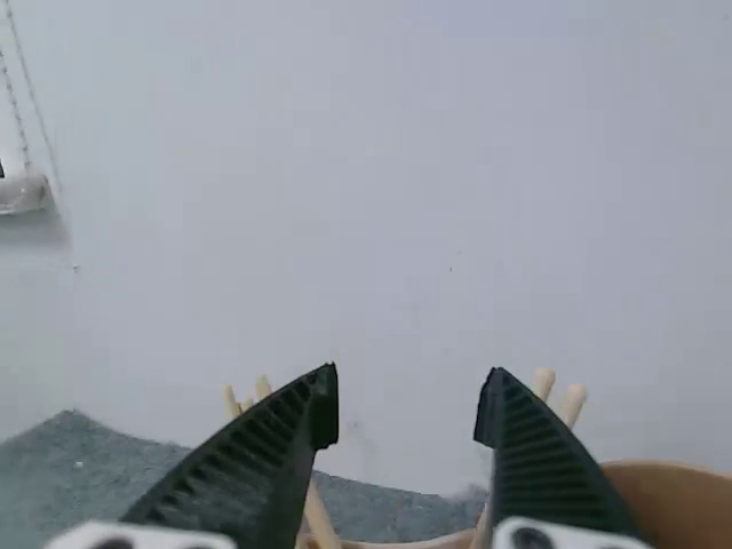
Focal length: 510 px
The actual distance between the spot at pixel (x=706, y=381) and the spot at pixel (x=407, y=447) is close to 0.210 metres.
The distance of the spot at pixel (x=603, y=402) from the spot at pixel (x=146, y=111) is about 0.398 metres.
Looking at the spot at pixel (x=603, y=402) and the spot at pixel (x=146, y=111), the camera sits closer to the spot at pixel (x=603, y=402).
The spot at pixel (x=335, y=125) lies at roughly 0.345 metres from the camera.
